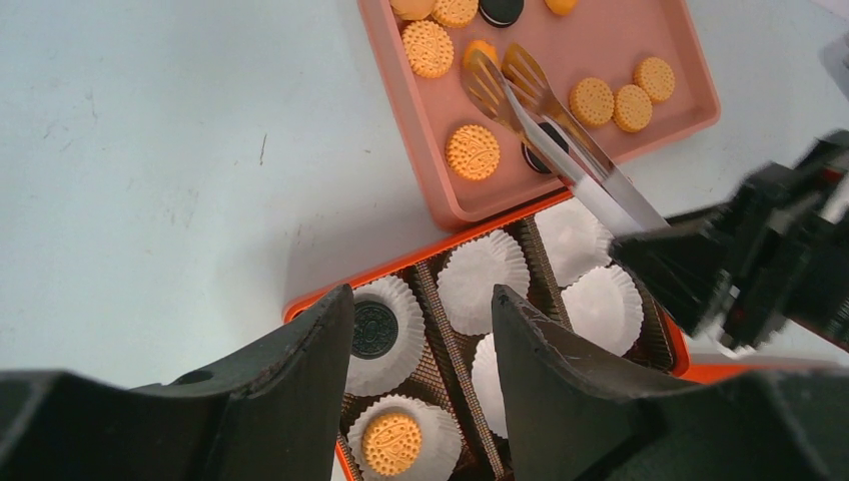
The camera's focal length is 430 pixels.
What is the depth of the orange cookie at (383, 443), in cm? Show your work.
Physical size ~ 4.9 cm
Edge pixels: (361, 443), (420, 443)
Size in pixels = 420 - 361 = 59 px
Distance = focal length * physical size / size in pixels = 430 * 4.9 / 59 = 35.7 cm
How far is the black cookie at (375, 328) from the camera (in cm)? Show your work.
Physical size ~ 4.6 cm
Edge pixels: (374, 358), (377, 300)
Size in pixels = sqrt((377 - 374)**2 + (358 - 300)**2) = 58 px
Distance = focal length * physical size / size in pixels = 430 * 4.6 / 58 = 34.1 cm
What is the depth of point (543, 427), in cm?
8.3
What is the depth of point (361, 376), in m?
0.337
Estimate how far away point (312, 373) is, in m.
0.093
